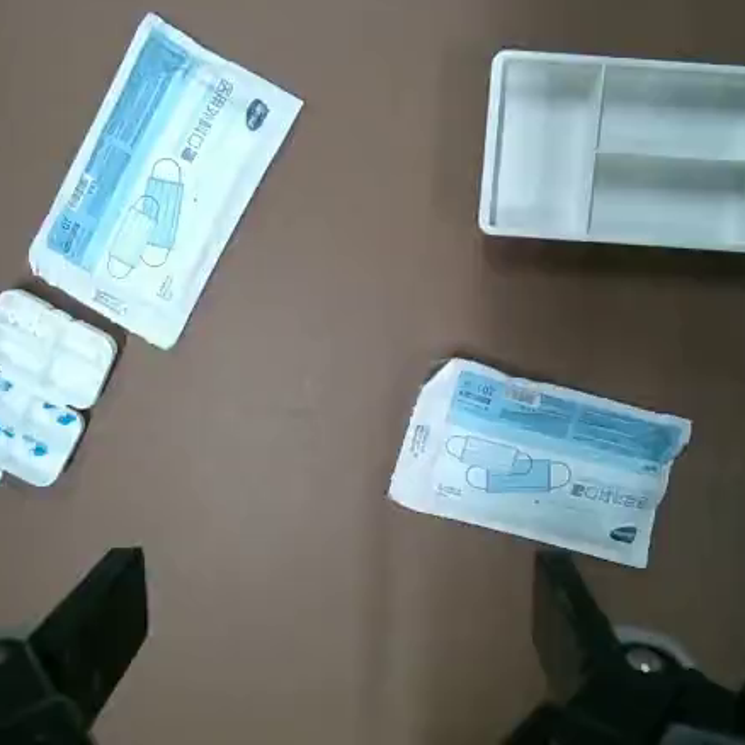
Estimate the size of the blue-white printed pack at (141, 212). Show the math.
True size ≈ 24.0 cm
Endpoints: (91, 306), (223, 60)
Size in pixels = sqrt((223 - 91)^2 + (306 - 60)^2) = 279 px
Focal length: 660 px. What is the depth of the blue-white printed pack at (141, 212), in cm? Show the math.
Distance = focal length * true size / size in pixels = 660 * 24.0 / 279 = 56.8 cm
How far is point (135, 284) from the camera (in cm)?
57.5
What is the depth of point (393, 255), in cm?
57.5
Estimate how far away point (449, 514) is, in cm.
60.0
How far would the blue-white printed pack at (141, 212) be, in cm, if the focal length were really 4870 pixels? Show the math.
Distance = focal length * true size / size in pixels = 4870 * 24.0 / 279 = 418.9 cm
